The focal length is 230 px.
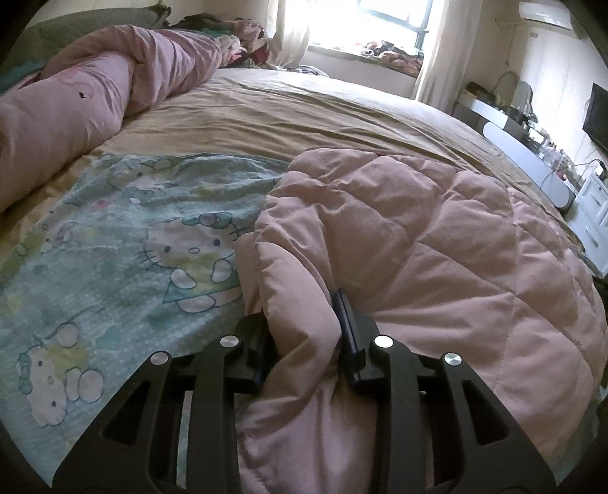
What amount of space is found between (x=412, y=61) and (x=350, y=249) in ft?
8.923

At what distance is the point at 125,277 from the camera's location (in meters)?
0.161

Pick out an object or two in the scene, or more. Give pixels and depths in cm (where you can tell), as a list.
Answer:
- bed [304,110]: 51.1 cm
- pink quilted padded garment [418,247]
- cartoon sheet [125,243]: 18.4 cm

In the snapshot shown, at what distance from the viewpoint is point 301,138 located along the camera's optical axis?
1.234ft

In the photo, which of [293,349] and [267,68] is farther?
[267,68]

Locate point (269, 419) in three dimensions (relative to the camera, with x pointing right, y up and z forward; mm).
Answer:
(-12, -63, 65)

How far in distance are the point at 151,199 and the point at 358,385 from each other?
276 mm

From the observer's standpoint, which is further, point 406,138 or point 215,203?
point 406,138

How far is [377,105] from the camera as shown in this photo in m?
0.730

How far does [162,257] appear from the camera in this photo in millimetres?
182

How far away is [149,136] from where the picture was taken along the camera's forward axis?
1.130 feet

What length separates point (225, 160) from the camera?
280mm

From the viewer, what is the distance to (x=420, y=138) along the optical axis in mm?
512

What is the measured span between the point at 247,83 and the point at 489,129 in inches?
82.24

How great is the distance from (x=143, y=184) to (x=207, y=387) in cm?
29.2

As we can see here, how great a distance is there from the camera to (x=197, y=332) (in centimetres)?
14.5

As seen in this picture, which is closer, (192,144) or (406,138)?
(192,144)

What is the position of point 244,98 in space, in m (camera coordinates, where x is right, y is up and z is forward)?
(-0.167, 0.403, 0.552)
